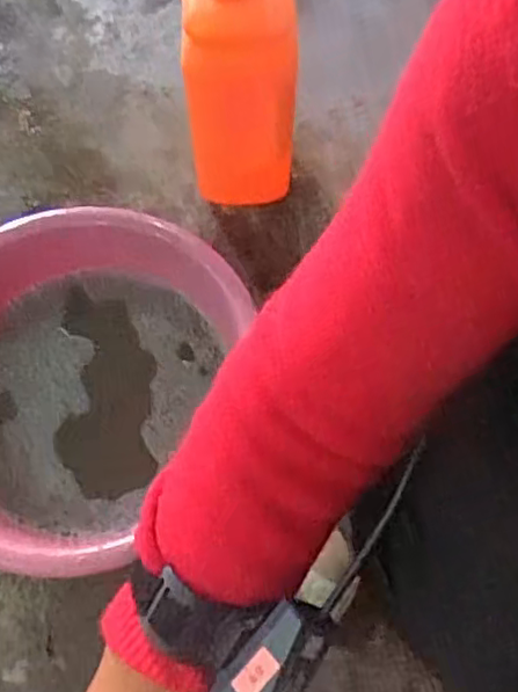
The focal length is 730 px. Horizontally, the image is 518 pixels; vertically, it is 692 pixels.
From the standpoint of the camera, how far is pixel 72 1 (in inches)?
35.99

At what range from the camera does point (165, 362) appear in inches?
29.08

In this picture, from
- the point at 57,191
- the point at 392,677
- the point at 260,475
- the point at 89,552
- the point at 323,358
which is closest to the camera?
the point at 323,358

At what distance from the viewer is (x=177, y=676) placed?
36.0 centimetres

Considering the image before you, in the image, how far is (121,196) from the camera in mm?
840

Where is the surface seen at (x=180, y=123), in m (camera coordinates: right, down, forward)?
(-0.096, -0.270, 0.874)

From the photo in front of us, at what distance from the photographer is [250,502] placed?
1.096 ft

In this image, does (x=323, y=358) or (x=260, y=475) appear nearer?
(x=323, y=358)

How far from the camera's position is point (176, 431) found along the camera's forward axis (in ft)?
2.32

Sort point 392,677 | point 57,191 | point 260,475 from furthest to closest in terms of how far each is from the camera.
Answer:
point 57,191
point 392,677
point 260,475

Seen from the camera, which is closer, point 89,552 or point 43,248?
point 89,552

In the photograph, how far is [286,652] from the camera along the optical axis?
0.34m

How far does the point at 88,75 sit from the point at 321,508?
0.71 metres

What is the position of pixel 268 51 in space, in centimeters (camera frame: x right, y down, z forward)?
(0.8, -26.9, 65.7)

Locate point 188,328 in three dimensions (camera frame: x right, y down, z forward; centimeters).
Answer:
(-7.2, -1.8, 74.4)

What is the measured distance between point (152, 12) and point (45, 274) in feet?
1.34

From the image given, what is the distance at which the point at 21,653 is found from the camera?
66.2 cm

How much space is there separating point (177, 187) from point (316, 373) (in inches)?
23.54

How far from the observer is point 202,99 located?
25.91 inches

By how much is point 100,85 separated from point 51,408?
41.8cm

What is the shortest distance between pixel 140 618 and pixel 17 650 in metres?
0.36

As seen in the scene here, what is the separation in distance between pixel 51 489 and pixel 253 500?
0.40m

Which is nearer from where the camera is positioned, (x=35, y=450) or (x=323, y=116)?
(x=35, y=450)
